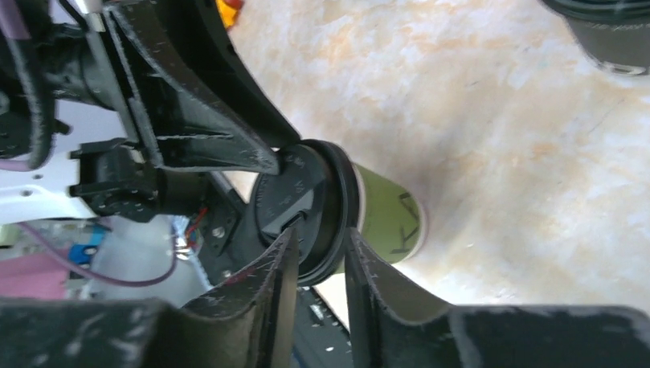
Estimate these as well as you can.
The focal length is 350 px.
Please determine whether the spot at (x=94, y=85) is closer to the camera than the spot at (x=354, y=244). True or false? -> False.
Figure out whether the spot at (x=556, y=168) or the spot at (x=255, y=355) is nearer the camera. -> spot at (x=255, y=355)
please estimate depth for the spot at (x=122, y=97)
(Unit: meters) Digits only. -> 0.209
